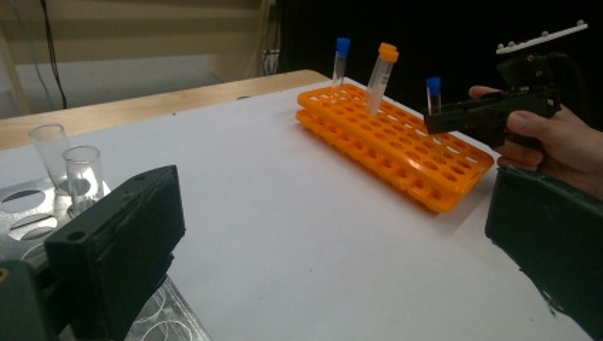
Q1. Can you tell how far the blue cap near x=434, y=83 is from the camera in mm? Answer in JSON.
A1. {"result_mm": 377}

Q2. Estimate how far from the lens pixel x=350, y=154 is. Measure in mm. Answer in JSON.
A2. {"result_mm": 393}

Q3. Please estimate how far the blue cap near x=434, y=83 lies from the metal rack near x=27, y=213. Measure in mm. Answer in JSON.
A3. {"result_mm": 397}

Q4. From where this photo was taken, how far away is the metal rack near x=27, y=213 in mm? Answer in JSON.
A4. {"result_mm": 161}

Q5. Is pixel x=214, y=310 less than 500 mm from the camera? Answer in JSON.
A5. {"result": true}

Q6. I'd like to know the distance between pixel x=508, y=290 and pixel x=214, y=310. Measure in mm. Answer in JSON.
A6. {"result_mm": 259}

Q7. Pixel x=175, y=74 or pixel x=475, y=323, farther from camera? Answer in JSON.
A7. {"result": "pixel x=175, y=74"}

